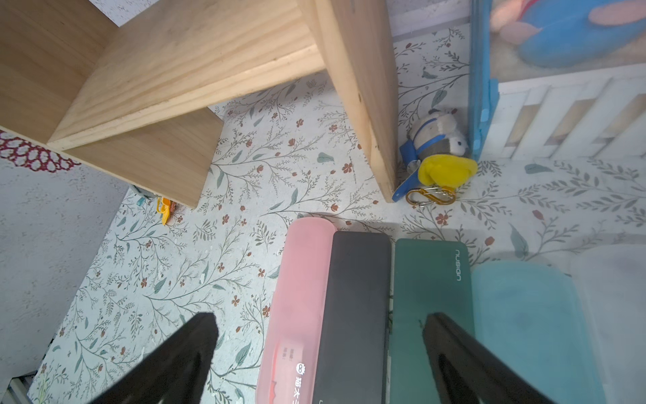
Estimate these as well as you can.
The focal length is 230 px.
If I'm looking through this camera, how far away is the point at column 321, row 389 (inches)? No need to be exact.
about 9in
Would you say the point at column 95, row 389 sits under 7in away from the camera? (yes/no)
no
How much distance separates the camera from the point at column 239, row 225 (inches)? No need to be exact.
about 15in
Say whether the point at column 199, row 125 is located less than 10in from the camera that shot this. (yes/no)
no
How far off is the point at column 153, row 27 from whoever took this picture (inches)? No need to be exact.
about 10in
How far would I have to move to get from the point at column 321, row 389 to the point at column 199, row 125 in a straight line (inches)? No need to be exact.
about 19in
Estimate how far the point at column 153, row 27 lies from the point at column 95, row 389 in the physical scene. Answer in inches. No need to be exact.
about 21in
